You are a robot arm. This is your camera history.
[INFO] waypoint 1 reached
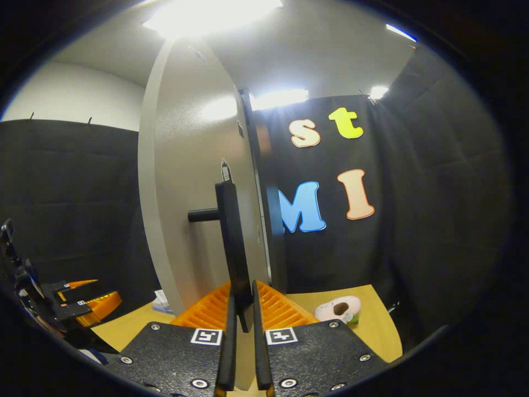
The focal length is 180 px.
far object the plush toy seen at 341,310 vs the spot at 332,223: The spot at 332,223
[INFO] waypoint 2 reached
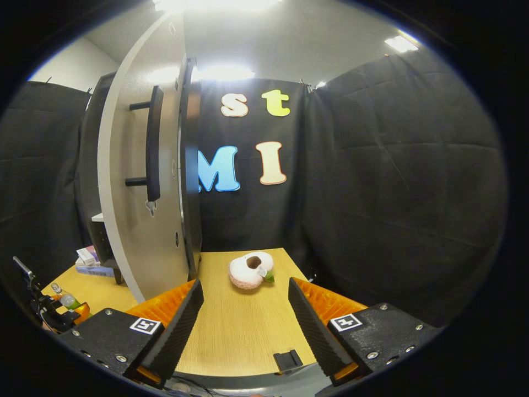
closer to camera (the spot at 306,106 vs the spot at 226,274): The spot at 226,274
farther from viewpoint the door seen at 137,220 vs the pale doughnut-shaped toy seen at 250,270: The pale doughnut-shaped toy
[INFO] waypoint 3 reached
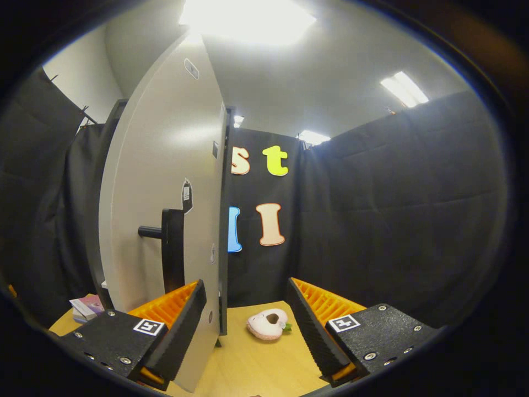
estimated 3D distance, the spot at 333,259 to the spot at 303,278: 26 cm
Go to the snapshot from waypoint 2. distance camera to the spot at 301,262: 108 cm
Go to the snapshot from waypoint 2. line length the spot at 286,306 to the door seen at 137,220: 53 cm
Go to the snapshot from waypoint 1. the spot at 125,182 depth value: 82 cm
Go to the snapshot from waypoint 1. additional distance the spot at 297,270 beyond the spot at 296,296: 17 cm
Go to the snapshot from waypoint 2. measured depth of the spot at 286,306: 48 cm
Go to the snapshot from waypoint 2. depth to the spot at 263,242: 103 cm
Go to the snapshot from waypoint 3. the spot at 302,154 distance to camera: 136 cm
